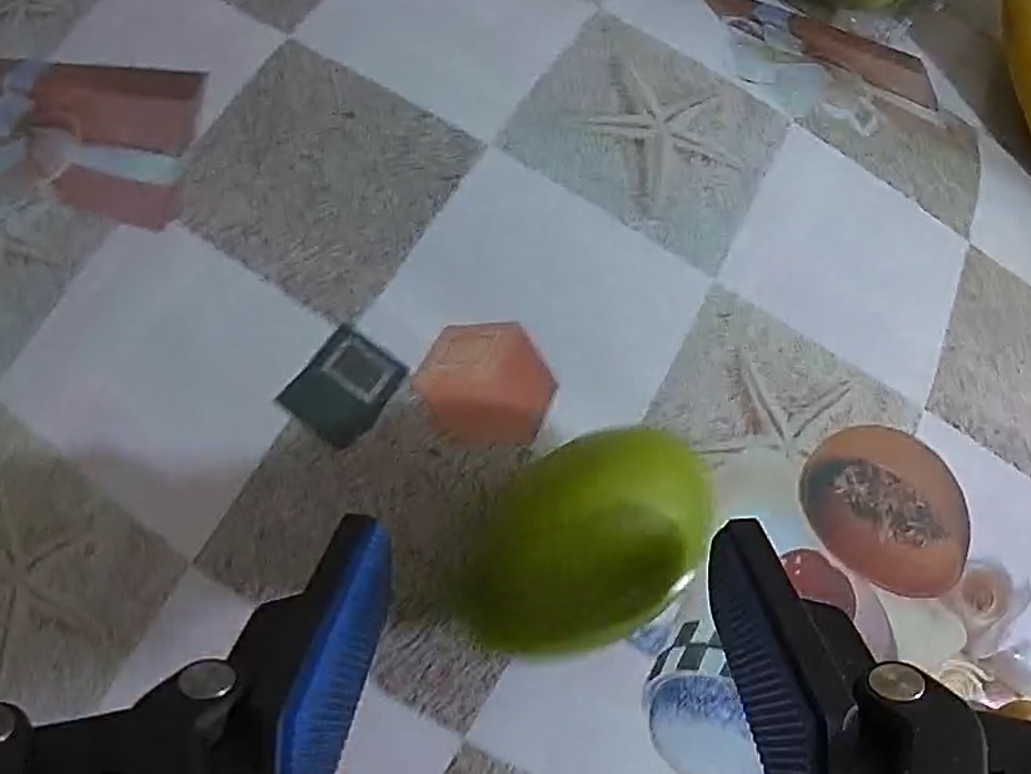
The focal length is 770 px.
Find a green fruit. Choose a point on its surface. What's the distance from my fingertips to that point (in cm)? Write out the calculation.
Where the fingertips would meet: at (540, 530), depth ≈ 13.1 cm
Green fruit: at (602, 524), depth ≈ 12.1 cm
Ahead = object depth - fingertip depth = 12.1 - 13.1 = -1.0 cm
Right of the fingertips ≈ 1.0 cm
Down from the fingertips ≈ -0.3 cm
Straight-line distance = √(ahead² + right² + down²) = √((-1.0)² + 1.0² + (-0.3)²) = 1.4 cm
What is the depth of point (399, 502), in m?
0.158
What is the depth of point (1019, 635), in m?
0.166
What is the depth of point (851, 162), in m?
0.216
